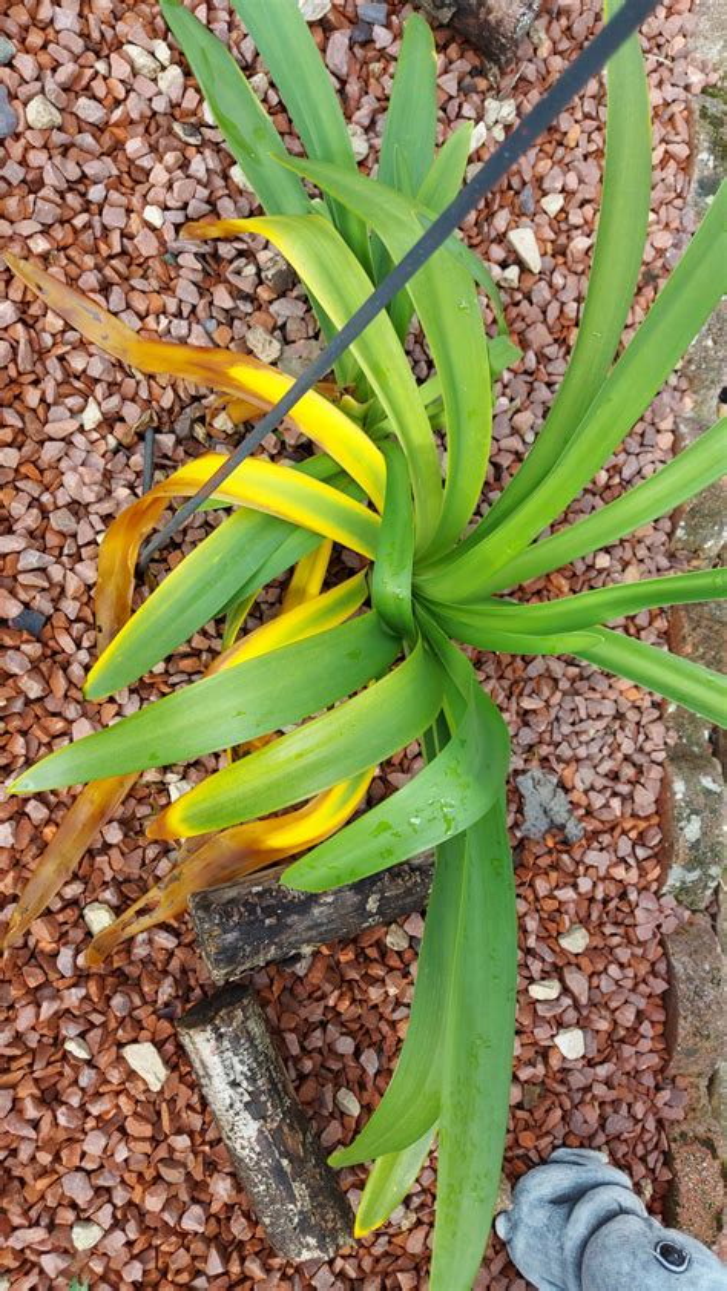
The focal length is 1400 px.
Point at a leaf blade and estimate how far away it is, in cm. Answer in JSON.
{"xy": [477, 1057], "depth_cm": 77.6}
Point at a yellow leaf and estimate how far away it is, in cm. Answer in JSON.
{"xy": [233, 860], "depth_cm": 89.1}
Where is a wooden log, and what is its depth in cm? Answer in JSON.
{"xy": [266, 1127], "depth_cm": 90.4}
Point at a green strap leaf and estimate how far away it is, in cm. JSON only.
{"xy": [442, 336], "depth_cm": 80.0}
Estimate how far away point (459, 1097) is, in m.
0.770
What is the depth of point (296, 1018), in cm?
98.2
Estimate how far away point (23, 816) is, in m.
0.924
